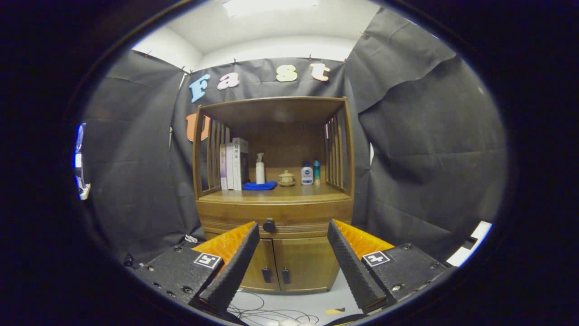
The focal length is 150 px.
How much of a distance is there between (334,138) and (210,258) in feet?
2.07

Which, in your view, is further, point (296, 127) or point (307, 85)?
point (307, 85)

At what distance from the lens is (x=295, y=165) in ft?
2.57

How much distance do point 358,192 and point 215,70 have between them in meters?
1.96

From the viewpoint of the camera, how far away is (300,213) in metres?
0.43

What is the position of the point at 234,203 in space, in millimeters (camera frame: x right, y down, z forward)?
(-192, 144, 430)

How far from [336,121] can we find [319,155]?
27.6 cm

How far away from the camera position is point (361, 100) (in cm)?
98.4

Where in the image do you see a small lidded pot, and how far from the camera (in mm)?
(286,178), 706 mm

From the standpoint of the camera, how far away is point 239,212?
0.43m

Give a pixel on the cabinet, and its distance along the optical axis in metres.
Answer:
(273,199), 0.480 metres

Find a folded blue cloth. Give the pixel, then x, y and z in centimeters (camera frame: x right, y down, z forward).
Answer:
[259,187], at (-15.5, 11.3, 63.9)

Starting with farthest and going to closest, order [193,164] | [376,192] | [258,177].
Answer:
[376,192] > [258,177] > [193,164]

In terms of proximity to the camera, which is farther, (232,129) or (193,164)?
(232,129)

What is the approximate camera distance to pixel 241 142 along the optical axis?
655mm

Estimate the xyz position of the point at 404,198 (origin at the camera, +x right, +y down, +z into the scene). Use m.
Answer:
(0.623, 0.217, 0.617)

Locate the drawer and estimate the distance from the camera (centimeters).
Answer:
(276, 217), 43.1 centimeters

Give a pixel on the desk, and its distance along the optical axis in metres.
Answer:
(312,194), 0.535 metres

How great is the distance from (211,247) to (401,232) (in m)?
0.89

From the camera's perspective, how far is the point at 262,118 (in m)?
0.64

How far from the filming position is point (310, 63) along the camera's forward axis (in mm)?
1138

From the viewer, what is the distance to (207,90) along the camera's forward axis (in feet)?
3.42
